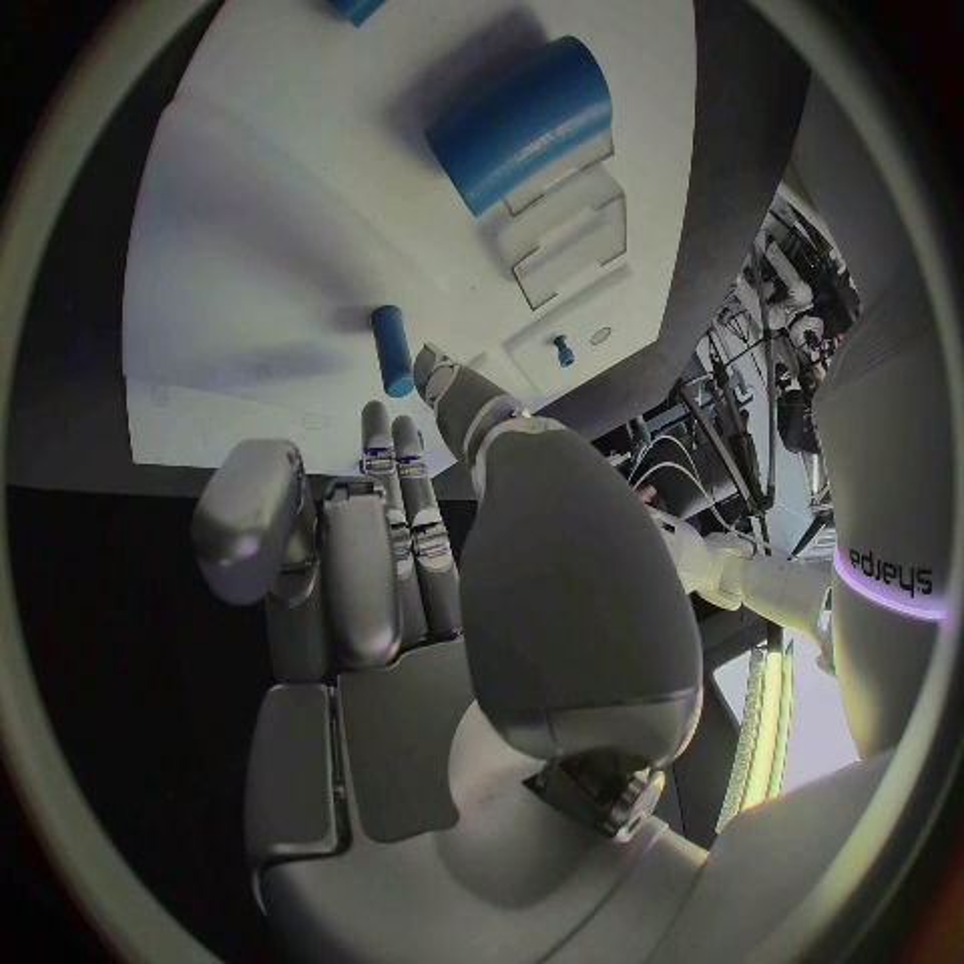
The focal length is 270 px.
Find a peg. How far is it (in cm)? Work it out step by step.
Pixel: (392, 348)
Endpoints: (384, 305), (401, 396)
Apparent size = sqrt((401 - 384)^2 + (396 - 305)^2) = 93 px
True size ≈ 4.5 cm
Distance = focal length * true size / apparent size = 270 * 4.5 / 93 = 13.1 cm
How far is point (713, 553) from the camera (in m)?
0.338
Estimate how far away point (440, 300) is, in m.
0.148
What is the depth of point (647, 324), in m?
0.248
